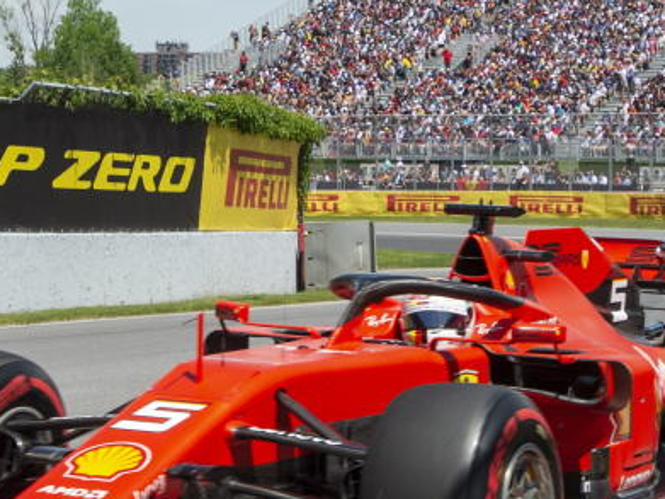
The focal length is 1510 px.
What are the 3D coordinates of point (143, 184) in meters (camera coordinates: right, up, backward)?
(-2.34, 0.80, -19.00)

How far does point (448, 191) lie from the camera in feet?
149

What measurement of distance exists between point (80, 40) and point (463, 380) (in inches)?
2759

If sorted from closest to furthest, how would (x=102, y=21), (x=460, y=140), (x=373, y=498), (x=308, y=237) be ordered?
(x=373, y=498) → (x=308, y=237) → (x=460, y=140) → (x=102, y=21)

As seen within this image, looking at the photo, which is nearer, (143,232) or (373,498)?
(373,498)

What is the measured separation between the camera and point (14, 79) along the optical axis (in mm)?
17722

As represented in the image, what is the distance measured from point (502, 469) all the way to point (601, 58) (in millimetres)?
48143

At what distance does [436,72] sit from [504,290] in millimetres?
49241

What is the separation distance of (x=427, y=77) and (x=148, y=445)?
50641 millimetres

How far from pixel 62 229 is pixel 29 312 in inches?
48.3

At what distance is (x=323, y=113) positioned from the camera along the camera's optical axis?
55813 millimetres

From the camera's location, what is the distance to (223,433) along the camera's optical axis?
5182 millimetres

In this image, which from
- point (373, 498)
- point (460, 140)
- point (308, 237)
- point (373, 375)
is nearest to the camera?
point (373, 498)

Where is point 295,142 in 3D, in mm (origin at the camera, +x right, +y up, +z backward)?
(-537, 1555, -22097)

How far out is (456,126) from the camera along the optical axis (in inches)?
1852

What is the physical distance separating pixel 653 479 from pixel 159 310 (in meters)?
11.9

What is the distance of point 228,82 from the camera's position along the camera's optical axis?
203 ft

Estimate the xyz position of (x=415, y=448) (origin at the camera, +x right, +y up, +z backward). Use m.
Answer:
(0.27, -0.64, -4.83)

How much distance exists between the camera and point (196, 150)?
65.3 ft

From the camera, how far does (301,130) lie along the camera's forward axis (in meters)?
22.0

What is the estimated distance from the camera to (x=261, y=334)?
6492mm

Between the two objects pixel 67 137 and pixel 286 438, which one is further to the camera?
pixel 67 137

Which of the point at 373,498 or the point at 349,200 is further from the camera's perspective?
the point at 349,200
